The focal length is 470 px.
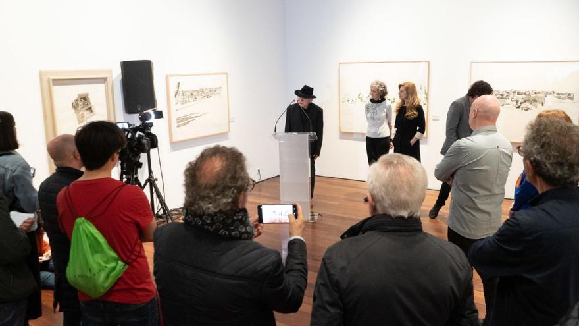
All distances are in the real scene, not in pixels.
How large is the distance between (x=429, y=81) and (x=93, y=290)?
20.7 feet

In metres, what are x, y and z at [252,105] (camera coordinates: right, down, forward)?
(-0.64, -0.98, 8.07)

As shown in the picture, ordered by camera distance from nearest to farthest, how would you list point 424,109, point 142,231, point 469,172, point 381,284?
point 381,284, point 142,231, point 469,172, point 424,109

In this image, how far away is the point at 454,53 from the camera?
23.0 ft

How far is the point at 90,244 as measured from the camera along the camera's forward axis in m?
2.00

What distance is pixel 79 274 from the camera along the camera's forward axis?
78.0 inches

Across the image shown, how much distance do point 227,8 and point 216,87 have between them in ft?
4.11

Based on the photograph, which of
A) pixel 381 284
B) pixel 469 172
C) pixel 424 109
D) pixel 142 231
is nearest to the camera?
pixel 381 284

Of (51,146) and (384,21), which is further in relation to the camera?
(384,21)

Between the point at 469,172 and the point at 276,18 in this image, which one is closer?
the point at 469,172

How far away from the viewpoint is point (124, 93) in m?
5.69

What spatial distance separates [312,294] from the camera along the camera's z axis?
3.98 metres

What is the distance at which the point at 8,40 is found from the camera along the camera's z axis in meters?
4.60

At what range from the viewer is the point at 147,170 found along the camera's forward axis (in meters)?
6.20

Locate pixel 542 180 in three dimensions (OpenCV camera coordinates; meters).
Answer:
(0.99, 0.07, 1.83)

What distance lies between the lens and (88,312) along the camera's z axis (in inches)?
85.7

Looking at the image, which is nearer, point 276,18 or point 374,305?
point 374,305

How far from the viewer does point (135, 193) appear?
214 cm

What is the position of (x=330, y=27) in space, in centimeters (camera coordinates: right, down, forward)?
(71, -234, 811)

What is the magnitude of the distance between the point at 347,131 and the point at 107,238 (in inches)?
255

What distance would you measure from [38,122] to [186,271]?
4129mm

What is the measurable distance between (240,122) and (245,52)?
1.15 meters

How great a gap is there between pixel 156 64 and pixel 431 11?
4.13 meters
